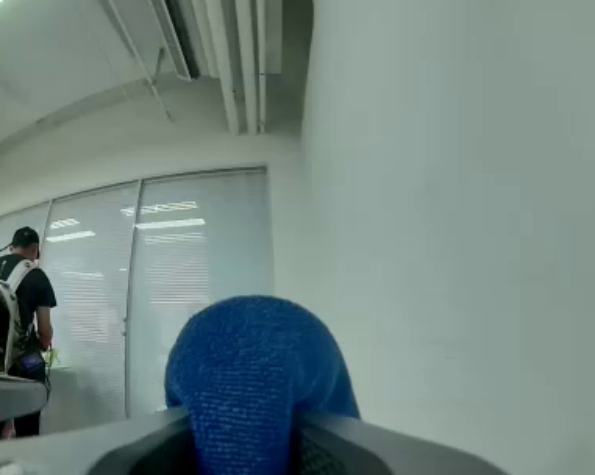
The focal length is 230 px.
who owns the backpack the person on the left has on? Can't tell who owns it from the photo.
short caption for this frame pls Blue fabric at the gripper, person by glass panels
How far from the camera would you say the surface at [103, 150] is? 184.4 cm
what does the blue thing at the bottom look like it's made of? It looks like a soft, textured fabric, similar to terry cloth or microfiber.
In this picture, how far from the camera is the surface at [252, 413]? 6.4 cm
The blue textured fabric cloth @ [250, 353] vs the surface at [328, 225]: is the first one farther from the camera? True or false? False
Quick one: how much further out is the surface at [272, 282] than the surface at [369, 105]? 85.8 cm
